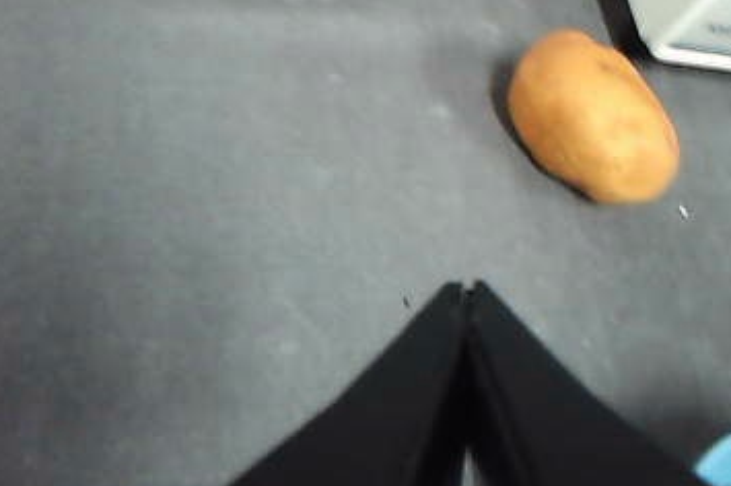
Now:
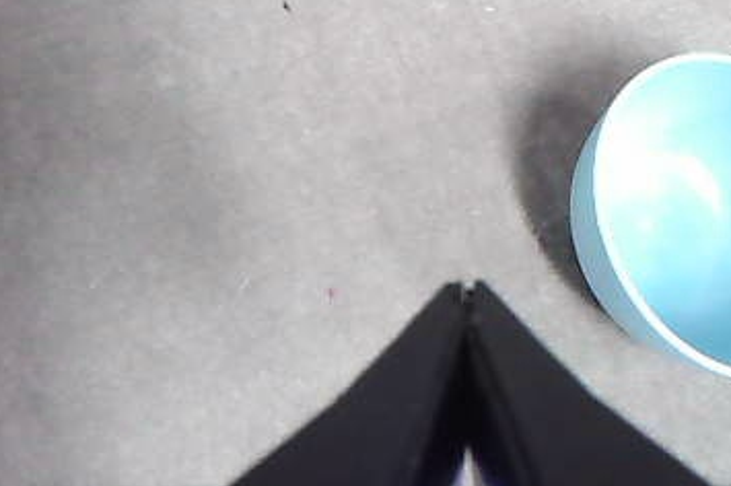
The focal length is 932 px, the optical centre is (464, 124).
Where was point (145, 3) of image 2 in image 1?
[287, 274]
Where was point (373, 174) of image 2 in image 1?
hidden
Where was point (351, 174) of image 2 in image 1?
hidden
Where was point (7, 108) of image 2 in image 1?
[148, 343]
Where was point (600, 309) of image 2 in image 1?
out of view
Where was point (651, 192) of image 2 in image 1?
out of view
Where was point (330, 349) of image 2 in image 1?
out of view
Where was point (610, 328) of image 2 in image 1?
out of view
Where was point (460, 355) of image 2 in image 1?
on the gripper
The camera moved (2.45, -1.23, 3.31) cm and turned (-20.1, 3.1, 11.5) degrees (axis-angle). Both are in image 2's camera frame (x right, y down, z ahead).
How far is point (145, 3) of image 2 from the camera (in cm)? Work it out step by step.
Match in image 1: (287, 274)
Lens distortion: small
Without the rotation = (287, 274) rotated by (20.1, -3.1, -11.5) degrees = (235, -16)
Shift in x = 235 − 145 = 90 px
Pixels from centre = 235 − 464 = -229 px
Depth = (focal length × move right − pixels from centre × move ahead) ÷ shift = (932 × 2.45 − (-229) × 3.31) ÷ 90 = (2283.4 − (-757.99)) ÷ 90 = 3041.39 ÷ 90 = 33.8 cm
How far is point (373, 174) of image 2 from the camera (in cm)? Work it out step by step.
Match in image 1: hidden, so can't triangulate
Depth by eye ≈ 35.2 cm
